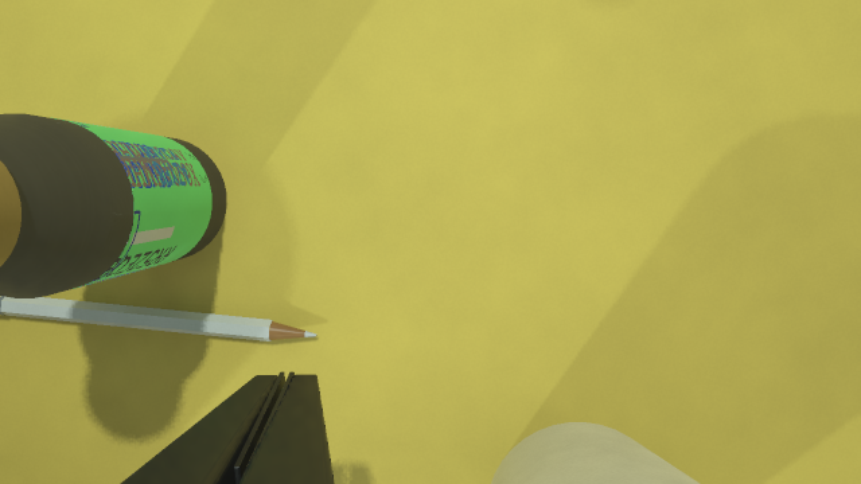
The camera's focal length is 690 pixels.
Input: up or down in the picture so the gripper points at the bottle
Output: up
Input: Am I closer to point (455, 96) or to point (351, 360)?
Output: point (351, 360)
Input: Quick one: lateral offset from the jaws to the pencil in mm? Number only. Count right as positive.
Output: -67
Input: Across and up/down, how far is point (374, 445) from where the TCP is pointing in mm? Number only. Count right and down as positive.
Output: [9, 64]
